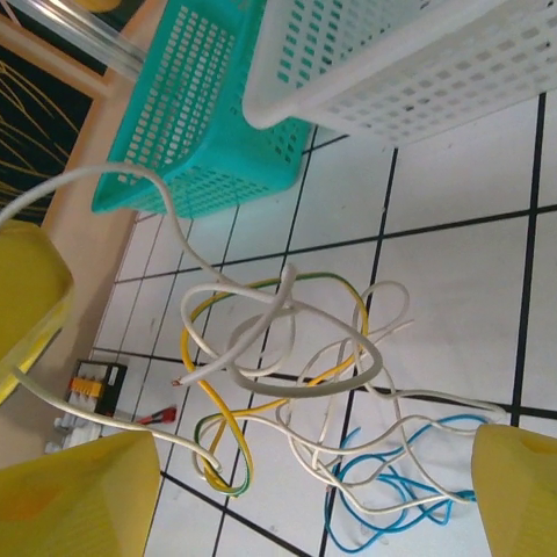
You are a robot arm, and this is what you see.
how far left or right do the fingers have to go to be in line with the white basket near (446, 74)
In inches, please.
2.7 in right

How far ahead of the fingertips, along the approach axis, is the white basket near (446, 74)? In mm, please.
About 180 mm

